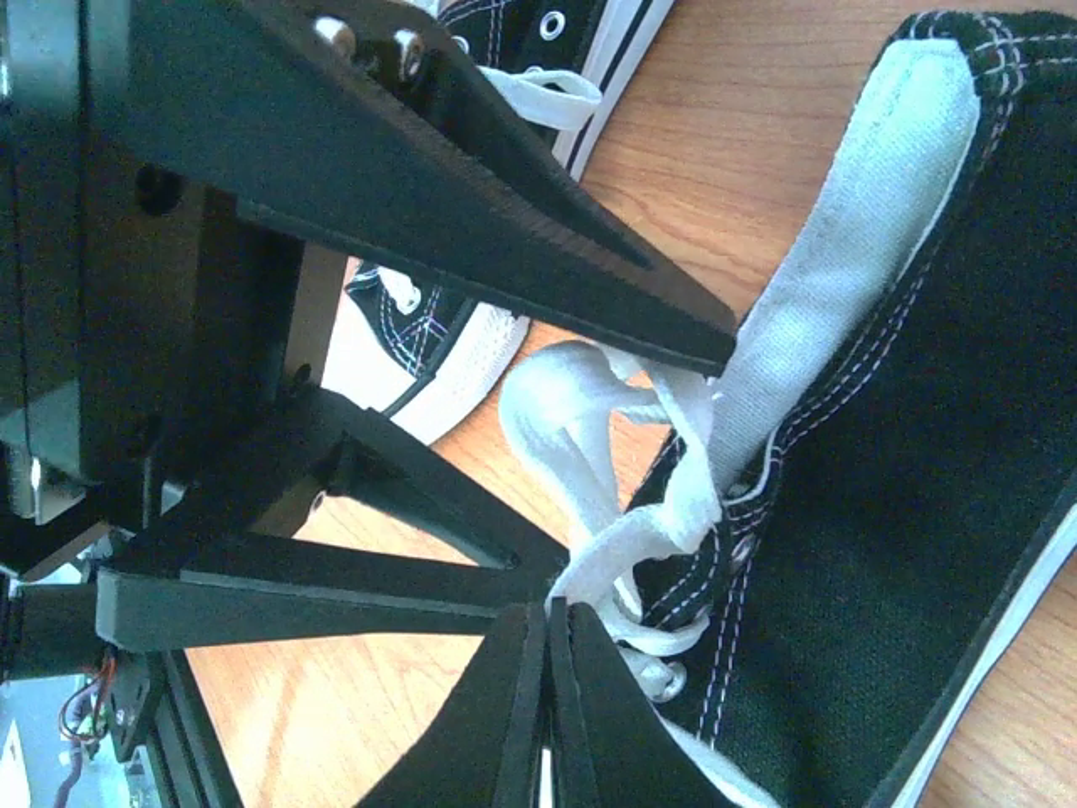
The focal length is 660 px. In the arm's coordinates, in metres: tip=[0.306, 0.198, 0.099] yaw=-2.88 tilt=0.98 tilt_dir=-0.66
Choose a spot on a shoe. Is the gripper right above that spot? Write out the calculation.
Shoe: pixel (847, 529)
Where the gripper would land: (664, 629)
Offset right in the image: about 0.025 m
Offset up in the image: about 0.018 m
Image right, in the arm's axes = (cos(yaw), sin(yaw)) = (cos(-2.88), sin(-2.88)) = (-0.966, -0.259)
Image up, in the arm's axes = (-sin(yaw), cos(yaw)) = (0.259, -0.966)
Move = offset right * image right + offset up * image up = 0.025 * (-0.966, -0.259) + 0.018 * (0.259, -0.966) = (-0.019, -0.024) m
New position = tip + move = (0.306, 0.198) + (-0.019, -0.024) = (0.287, 0.174) m
Length of the move = sqrt((-0.019)^2 + (-0.024)^2) = 0.031 m
Lined up (within 0.02 m)? 0.031 >= 0.02, so no
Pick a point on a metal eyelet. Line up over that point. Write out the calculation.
Metal eyelet: pixel (547, 34)
Where the gripper would land: (664, 629)
Offset right in the image: about -0.046 m
Offset up in the image: about 0.176 m
Image right, in the arm's axes = (cos(yaw), sin(yaw)) = (cos(-2.88), sin(-2.88)) = (-0.966, -0.259)
Image up, in the arm's axes = (-sin(yaw), cos(yaw)) = (0.259, -0.966)
Move = offset right * image right + offset up * image up = -0.046 * (-0.966, -0.259) + 0.176 * (0.259, -0.966) = (0.090, -0.158) m
New position = tip + move = (0.306, 0.198) + (0.090, -0.158) = (0.396, 0.040) m
Length of the move = sqrt(0.090^2 + (-0.158)^2) = 0.182 m
Lined up before the move (within 0.02 m)? 0.182 >= 0.02, so no
